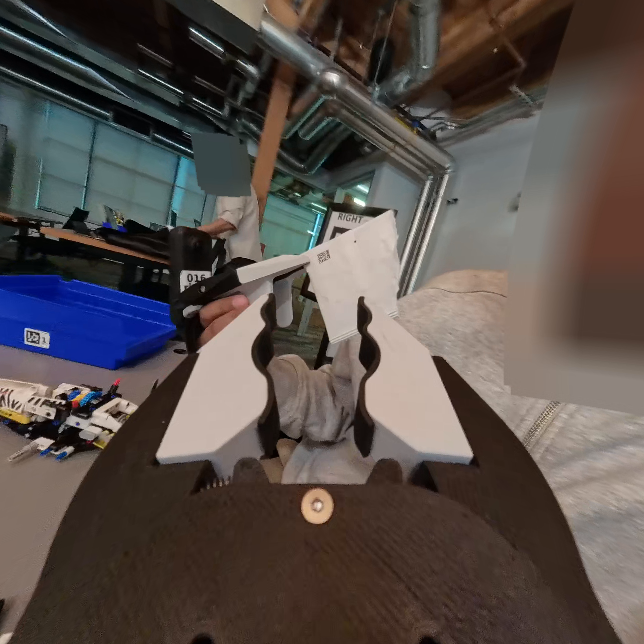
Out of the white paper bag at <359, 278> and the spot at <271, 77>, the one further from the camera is the spot at <271, 77>.
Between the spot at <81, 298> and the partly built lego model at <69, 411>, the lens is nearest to the partly built lego model at <69, 411>.
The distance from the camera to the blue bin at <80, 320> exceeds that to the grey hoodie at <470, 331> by 17.3 centimeters.
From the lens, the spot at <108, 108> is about 468.8 centimeters away.
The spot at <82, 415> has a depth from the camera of 29.2 centimeters.
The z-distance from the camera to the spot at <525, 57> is 236.8 centimeters.
